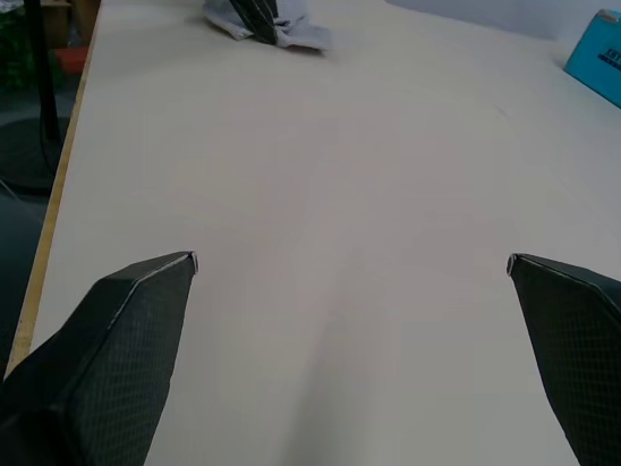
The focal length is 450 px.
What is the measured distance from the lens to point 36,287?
0.558 ft

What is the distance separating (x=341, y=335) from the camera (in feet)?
0.60

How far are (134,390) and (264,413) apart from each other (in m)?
0.09

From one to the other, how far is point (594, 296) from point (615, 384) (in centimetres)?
1.4

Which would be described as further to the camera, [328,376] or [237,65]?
[237,65]

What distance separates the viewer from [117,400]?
65mm

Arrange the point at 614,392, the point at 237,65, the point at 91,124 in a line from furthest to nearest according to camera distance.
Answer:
the point at 237,65 > the point at 91,124 > the point at 614,392

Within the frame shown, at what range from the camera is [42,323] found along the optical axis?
0.16 m

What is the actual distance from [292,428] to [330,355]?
33mm

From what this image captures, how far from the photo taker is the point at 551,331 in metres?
0.08

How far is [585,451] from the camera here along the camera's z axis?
0.07 m

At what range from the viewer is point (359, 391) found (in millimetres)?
166

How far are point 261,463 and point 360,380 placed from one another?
4.8 centimetres

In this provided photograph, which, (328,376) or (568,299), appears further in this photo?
(328,376)

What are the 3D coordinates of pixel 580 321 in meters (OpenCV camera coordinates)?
(0.046, 0.015, 0.073)

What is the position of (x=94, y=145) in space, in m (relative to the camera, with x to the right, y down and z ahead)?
(-0.119, -0.048, 0.248)

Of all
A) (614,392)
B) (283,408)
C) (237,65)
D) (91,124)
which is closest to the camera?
(614,392)

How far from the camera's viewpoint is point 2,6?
1254 millimetres

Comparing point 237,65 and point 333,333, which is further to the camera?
point 237,65

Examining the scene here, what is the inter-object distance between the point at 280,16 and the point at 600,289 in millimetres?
433

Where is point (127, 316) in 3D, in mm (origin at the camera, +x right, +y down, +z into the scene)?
(-28, 13, 68)

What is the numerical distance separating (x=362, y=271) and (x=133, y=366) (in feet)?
0.50

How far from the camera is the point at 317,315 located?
188 millimetres
